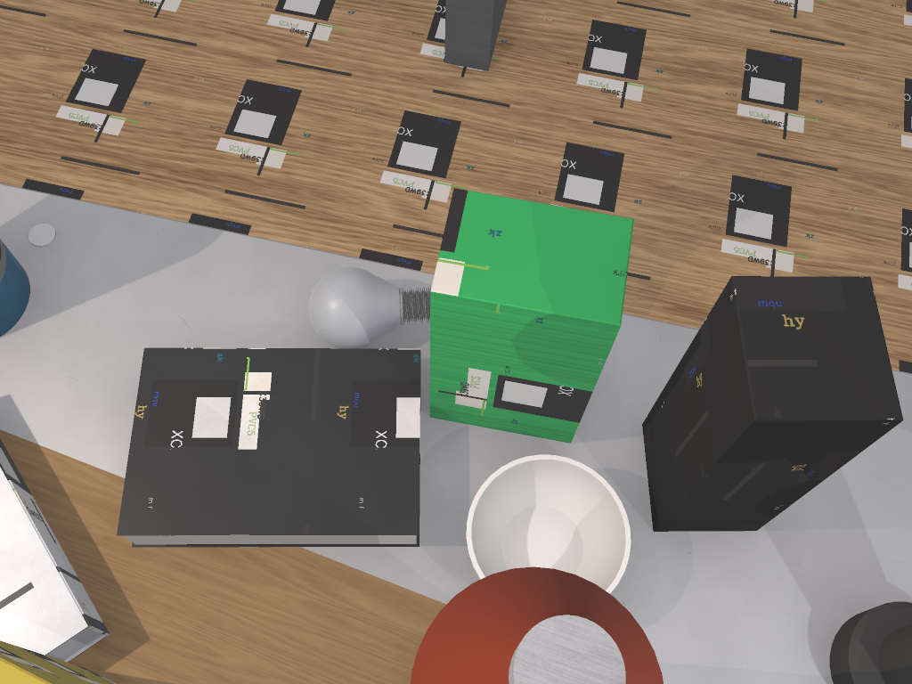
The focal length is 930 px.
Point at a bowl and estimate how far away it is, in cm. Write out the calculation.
Pixel: (549, 521)
Edge pixels: (469, 512), (630, 529)
Size in the image = sqrt((630 - 469)**2 + (529 - 512)**2) = 162 px
Actual size ~ 9.4 cm
Depth = focal length * actual size / size in the image = 930 * 9.4 / 162 = 54.0 cm
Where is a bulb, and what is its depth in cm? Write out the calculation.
Pixel: (362, 307)
Edge pixels: (369, 272), (369, 345)
Size in the image = 345 - 272 = 73 px
Actual size ~ 4.7 cm
Depth = focal length * actual size / size in the image = 930 * 4.7 / 73 = 59.9 cm
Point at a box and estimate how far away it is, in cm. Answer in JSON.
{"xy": [768, 402], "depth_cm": 40.3}
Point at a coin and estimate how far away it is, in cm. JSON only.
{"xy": [42, 235], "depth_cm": 65.6}
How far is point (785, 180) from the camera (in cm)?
150.1
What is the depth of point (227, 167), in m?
1.48
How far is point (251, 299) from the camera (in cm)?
64.1
